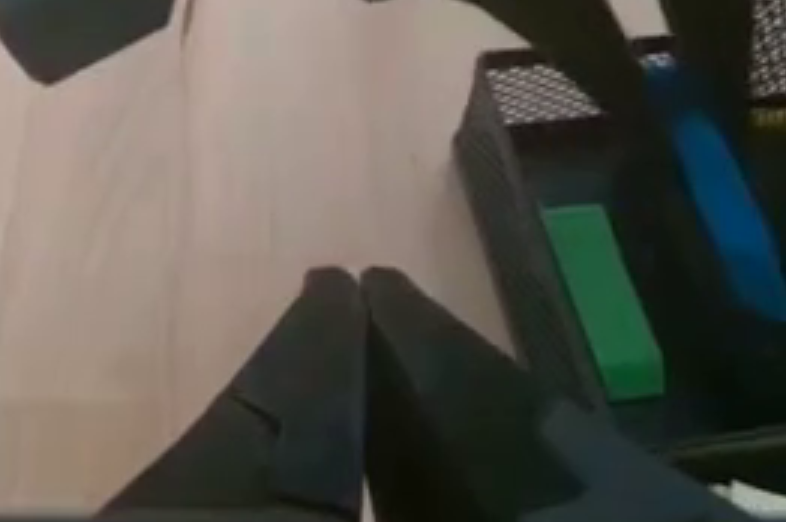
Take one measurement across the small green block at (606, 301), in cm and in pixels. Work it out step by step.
True span ~ 4.9 cm
Endpoints: (573, 209), (642, 398)
Apparent span = sqrt((642 - 573)**2 + (398 - 209)**2) = 201 px
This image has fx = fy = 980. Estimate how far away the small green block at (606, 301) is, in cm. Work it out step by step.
Depth = focal length * true span / apparent span = 980 * 4.9 / 201 = 23.9 cm
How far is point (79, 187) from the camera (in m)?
0.250
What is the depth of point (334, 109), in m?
0.268
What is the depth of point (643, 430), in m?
0.210
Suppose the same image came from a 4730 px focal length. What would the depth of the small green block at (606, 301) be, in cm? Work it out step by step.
Depth = focal length * true span / apparent span = 4730 * 4.9 / 201 = 115.3 cm
